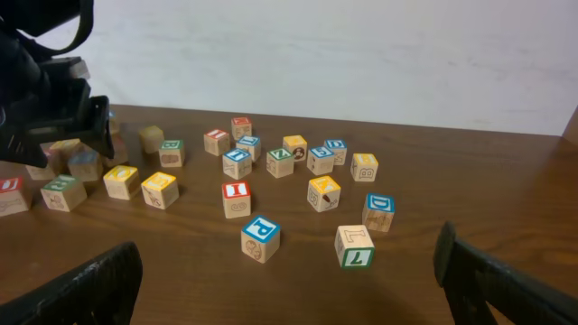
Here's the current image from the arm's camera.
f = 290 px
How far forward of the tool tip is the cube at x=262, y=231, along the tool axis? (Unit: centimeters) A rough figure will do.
around 16 centimeters
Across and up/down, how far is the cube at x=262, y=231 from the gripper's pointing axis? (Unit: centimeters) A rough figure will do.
left by 2 centimeters, down by 11 centimeters
